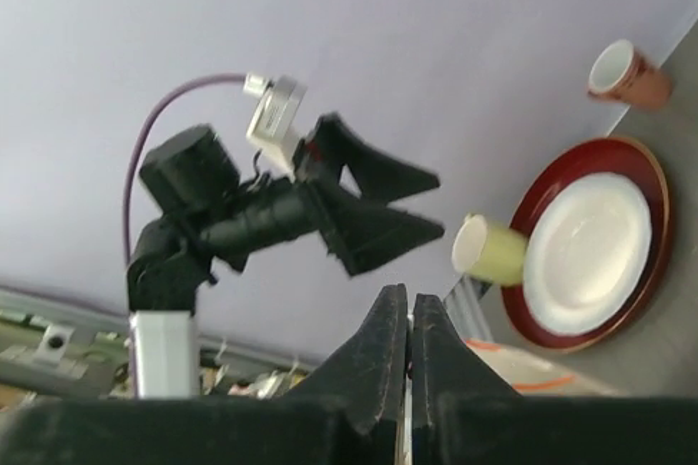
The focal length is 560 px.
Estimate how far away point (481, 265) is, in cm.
78.0
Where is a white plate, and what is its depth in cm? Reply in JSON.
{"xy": [587, 251], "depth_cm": 73.0}
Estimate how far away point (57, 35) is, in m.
0.663
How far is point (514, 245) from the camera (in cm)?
79.4
